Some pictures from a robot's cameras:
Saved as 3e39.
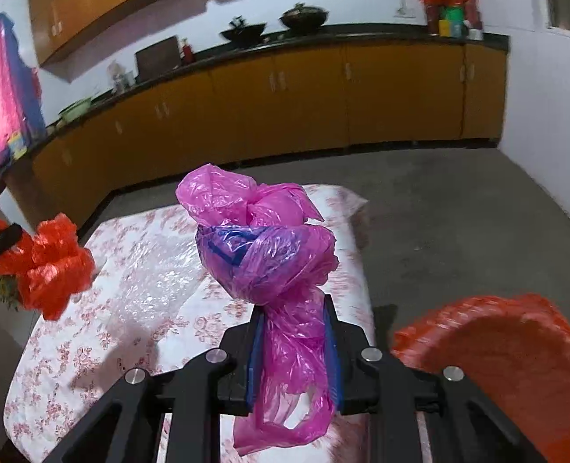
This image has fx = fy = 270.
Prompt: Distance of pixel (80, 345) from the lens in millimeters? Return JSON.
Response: {"estimate_mm": 284}

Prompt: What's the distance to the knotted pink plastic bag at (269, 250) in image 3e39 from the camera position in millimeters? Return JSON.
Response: {"estimate_mm": 101}

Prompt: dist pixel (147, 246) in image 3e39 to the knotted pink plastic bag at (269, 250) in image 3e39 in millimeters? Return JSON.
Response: {"estimate_mm": 406}

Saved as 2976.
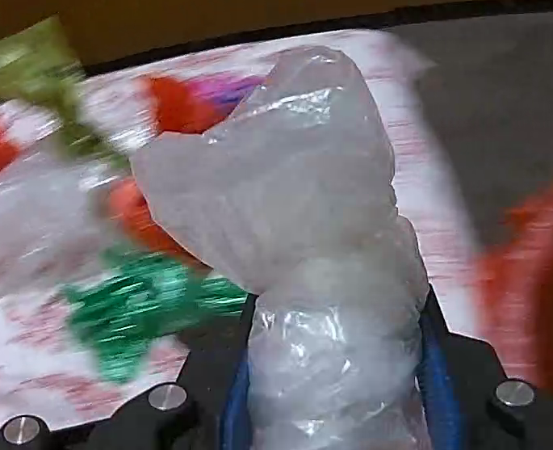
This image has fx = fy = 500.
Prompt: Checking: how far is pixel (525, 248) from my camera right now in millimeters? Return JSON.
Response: {"estimate_mm": 236}

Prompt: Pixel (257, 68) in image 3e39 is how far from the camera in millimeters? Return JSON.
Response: {"estimate_mm": 1330}

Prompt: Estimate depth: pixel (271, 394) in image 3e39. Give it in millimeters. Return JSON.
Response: {"estimate_mm": 92}

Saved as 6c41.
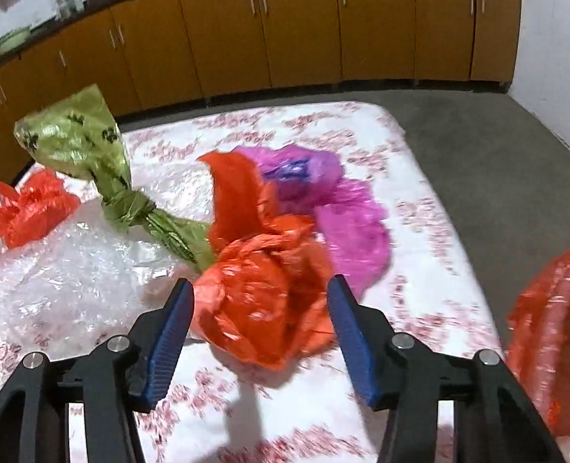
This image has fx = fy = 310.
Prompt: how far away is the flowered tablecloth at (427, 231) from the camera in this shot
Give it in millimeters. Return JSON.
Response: {"estimate_mm": 213}

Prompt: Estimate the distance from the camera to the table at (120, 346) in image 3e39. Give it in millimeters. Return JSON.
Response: {"estimate_mm": 277}

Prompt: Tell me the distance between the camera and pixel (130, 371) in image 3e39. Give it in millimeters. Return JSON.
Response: {"estimate_mm": 64}

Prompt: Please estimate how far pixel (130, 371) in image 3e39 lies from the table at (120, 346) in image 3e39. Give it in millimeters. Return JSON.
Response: {"estimate_mm": 289}

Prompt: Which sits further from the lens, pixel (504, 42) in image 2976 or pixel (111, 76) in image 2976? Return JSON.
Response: {"estimate": "pixel (504, 42) in image 2976"}

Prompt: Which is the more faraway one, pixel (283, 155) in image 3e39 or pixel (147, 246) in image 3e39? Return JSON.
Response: {"estimate": "pixel (283, 155) in image 3e39"}

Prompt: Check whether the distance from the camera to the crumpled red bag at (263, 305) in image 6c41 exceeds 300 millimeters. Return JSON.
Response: {"estimate": false}

